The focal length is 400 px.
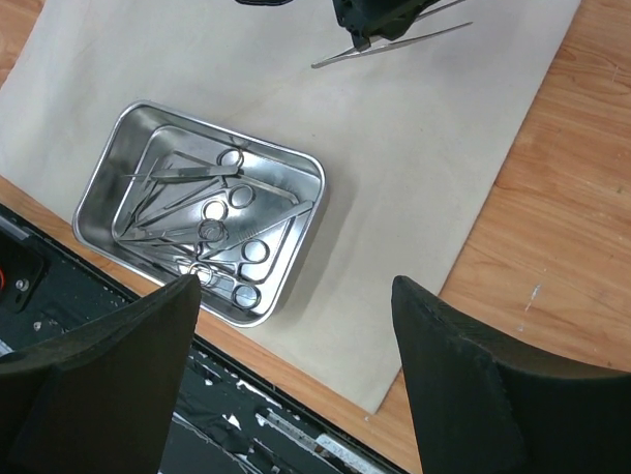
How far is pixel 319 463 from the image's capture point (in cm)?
34.7

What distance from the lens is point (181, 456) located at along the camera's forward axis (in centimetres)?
37.8

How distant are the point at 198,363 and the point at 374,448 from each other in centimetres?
18.3

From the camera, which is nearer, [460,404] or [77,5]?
[460,404]

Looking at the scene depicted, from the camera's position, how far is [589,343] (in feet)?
1.010

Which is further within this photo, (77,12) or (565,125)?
(77,12)

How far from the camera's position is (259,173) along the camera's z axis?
404 millimetres

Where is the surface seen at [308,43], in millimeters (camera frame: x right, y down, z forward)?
(-7, -199, 412)

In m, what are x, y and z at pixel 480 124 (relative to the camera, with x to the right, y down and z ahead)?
(0.145, -0.099, 0.353)

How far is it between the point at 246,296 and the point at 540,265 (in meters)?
0.258

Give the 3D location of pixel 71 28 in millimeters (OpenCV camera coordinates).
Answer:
(-314, -269, 508)

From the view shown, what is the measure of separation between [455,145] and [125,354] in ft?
1.087

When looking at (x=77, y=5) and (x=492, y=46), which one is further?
(x=77, y=5)

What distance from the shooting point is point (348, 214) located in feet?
1.221

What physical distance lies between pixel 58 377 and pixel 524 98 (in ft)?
1.267

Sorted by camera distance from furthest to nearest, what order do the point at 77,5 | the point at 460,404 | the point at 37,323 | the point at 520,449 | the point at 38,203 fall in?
1. the point at 77,5
2. the point at 38,203
3. the point at 37,323
4. the point at 460,404
5. the point at 520,449

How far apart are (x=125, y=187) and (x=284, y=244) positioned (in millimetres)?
202

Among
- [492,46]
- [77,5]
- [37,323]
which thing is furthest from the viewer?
[77,5]

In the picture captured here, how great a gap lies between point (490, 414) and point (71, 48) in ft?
2.015

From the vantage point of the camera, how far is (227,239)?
0.401 meters

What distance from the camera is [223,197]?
410 mm

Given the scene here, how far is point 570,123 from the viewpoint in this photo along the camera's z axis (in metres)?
0.336

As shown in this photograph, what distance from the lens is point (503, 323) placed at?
1.070 ft
